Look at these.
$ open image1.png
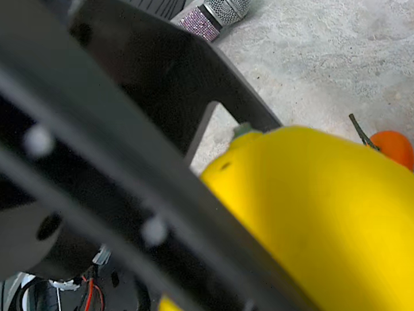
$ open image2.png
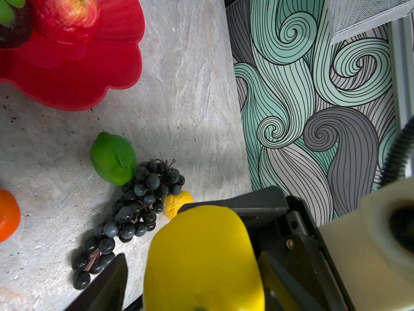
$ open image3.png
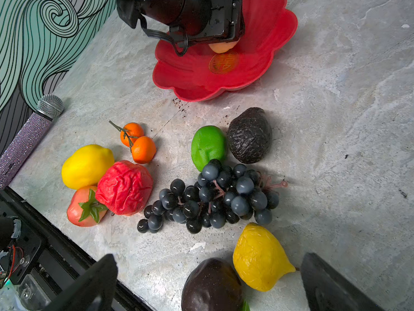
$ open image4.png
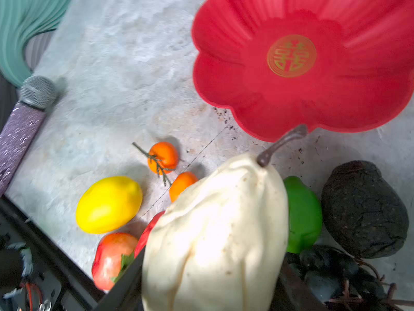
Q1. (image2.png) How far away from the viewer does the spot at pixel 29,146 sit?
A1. 17.0 centimetres

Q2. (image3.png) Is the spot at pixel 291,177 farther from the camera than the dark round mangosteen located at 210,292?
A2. Yes

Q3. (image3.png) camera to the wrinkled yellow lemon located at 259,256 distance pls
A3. 16.7 centimetres

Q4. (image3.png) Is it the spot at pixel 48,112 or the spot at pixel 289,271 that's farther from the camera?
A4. The spot at pixel 48,112

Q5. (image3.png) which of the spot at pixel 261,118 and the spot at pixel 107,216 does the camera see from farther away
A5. The spot at pixel 107,216

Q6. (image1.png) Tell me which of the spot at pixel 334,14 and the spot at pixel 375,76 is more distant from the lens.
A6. The spot at pixel 334,14

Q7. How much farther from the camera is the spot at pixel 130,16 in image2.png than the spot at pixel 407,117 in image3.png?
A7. 3.4 centimetres

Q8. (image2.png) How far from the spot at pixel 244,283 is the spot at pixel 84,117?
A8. 25.2 centimetres

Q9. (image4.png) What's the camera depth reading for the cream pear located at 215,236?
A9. 6.0 centimetres

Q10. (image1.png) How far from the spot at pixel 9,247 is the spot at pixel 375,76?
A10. 30.4 centimetres

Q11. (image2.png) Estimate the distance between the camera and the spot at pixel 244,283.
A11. 7.6 centimetres

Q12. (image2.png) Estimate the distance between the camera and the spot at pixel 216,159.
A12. 48.6 centimetres

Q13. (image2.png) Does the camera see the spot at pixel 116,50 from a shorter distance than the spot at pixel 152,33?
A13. Yes

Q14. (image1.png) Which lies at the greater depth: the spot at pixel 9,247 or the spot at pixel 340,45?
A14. The spot at pixel 340,45

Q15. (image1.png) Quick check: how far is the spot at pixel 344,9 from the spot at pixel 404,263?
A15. 39.6 centimetres

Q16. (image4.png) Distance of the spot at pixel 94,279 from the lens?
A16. 20.2 centimetres

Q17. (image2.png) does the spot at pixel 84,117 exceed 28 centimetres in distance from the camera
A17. No

